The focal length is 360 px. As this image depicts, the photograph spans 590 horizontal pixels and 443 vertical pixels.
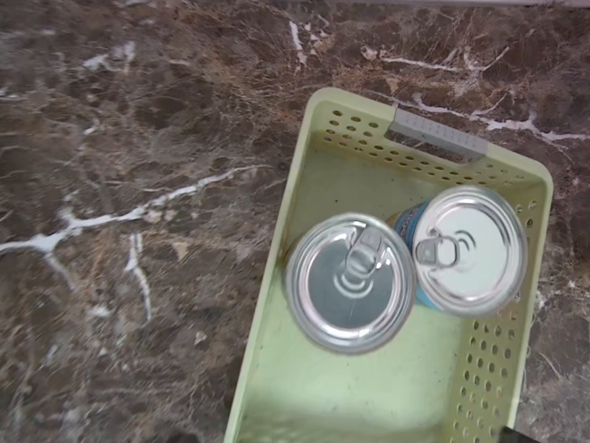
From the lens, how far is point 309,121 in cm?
27.2

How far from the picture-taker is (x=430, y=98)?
1.189 feet

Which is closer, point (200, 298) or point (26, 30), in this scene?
point (200, 298)

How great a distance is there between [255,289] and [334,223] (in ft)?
0.43

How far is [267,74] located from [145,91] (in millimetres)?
108

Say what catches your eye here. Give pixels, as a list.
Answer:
- light-green basket (265, 285)

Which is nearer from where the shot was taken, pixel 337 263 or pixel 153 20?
pixel 337 263

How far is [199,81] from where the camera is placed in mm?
352

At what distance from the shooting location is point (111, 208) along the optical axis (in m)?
0.33

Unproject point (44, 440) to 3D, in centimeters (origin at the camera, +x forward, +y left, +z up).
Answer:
(30.8, 19.8, -16.6)

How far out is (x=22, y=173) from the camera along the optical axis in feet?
1.09

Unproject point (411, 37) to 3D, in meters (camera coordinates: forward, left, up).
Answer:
(0.370, -0.121, 0.175)

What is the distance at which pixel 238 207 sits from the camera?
33.9 centimetres

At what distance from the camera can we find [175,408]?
31.5 cm

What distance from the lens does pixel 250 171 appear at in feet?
1.13

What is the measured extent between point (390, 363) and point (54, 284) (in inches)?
11.65

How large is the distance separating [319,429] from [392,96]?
0.31m

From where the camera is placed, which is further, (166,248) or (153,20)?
(153,20)
